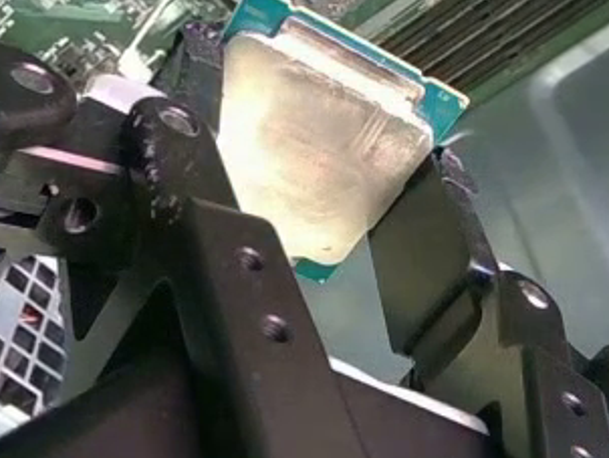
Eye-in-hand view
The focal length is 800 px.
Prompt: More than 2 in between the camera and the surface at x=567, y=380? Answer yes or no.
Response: yes

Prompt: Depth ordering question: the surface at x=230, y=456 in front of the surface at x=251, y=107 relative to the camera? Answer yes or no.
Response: yes

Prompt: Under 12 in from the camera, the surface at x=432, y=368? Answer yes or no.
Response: yes

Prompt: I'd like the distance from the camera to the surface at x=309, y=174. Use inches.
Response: ~5.9 in

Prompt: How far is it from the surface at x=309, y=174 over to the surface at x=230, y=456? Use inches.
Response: ~3.4 in

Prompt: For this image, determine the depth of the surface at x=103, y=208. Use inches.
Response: ~4.2 in

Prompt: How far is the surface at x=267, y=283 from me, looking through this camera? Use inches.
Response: ~3.4 in

